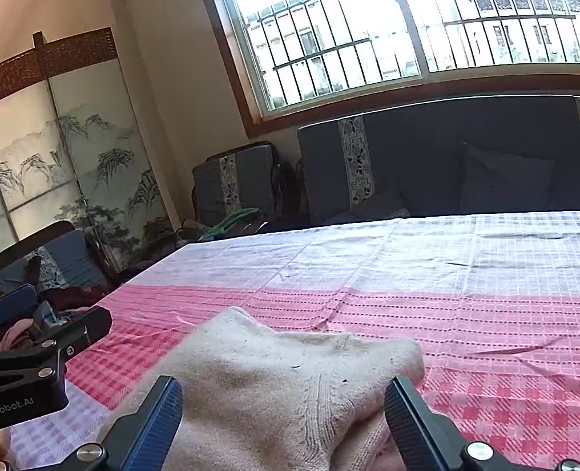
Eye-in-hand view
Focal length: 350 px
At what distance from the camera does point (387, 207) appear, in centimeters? Estimated at 138.8 centimeters.
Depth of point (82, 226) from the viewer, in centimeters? The camera is 185.1 centimeters from point (82, 226).
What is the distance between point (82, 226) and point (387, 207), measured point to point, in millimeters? It comes to 1695 millimeters.
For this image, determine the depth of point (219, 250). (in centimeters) Roughly 85.8 centimeters from the viewpoint.
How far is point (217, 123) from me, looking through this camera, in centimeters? 196.6 centimeters from the camera.
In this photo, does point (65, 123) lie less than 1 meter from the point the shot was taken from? No
